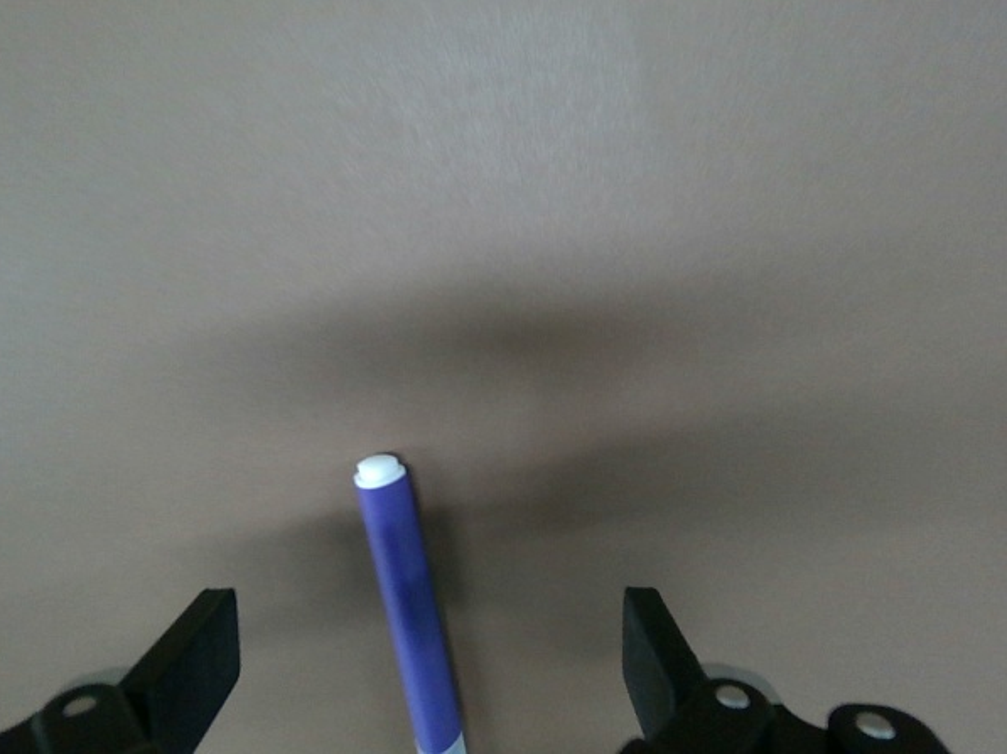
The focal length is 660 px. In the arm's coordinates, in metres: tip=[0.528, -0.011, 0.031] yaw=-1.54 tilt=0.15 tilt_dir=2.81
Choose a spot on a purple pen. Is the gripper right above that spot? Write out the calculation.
Purple pen: pixel (405, 601)
Where the gripper would land: (444, 533)
Offset right in the image ≈ -0.011 m
Offset up in the image ≈ -0.017 m
Image right, in the arm's axes = (cos(yaw), sin(yaw)) = (cos(-1.54), sin(-1.54)) = (0.031, -1.000)
Image up, in the arm's axes = (-sin(yaw), cos(yaw)) = (1.000, 0.031)
Move = offset right × image right + offset up × image up = -0.011 × (0.031, -1.000) + (-0.017) × (1.000, 0.031) = (-0.017, 0.010) m
Target = tip + move = (0.528, -0.011) + (-0.017, 0.010) = (0.511, -0.001) m
Length of the move = √((-0.017)² + 0.010²) = 0.01972 m
Lined up (within 0.02 m)? 0.01972 < 0.02, so yes
